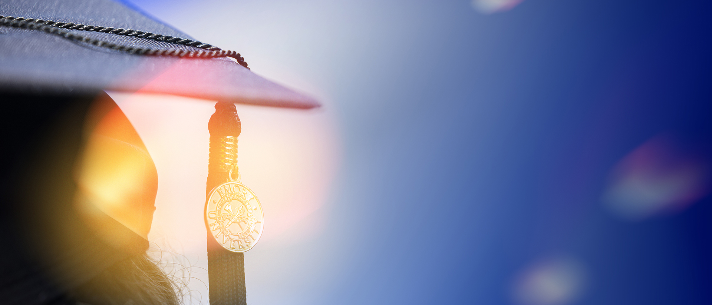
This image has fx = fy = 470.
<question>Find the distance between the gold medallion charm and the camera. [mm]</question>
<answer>172 mm</answer>
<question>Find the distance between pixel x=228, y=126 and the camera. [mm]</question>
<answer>171 mm</answer>
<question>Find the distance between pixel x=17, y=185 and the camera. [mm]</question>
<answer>154 mm</answer>
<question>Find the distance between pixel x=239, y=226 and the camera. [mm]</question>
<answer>173 mm</answer>
